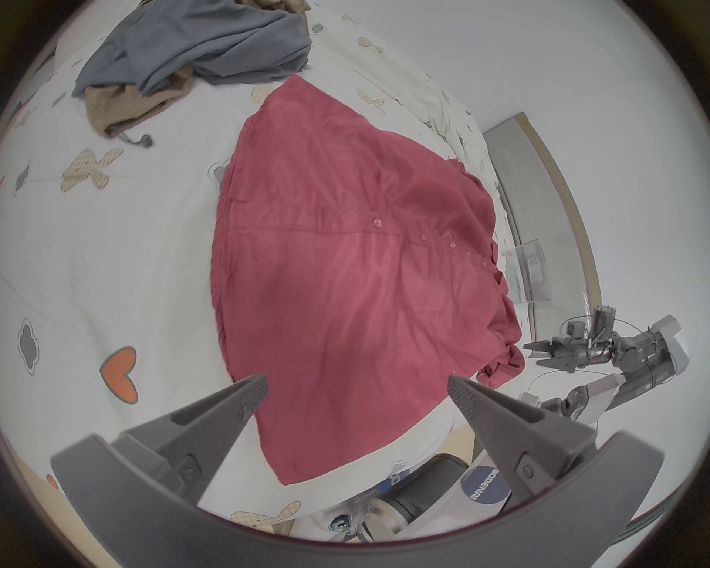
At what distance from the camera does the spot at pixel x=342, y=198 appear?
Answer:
21.0 cm
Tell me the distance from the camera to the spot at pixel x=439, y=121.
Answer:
48.3 cm
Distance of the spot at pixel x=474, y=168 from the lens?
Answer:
57.8 cm
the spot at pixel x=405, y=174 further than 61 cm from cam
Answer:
No
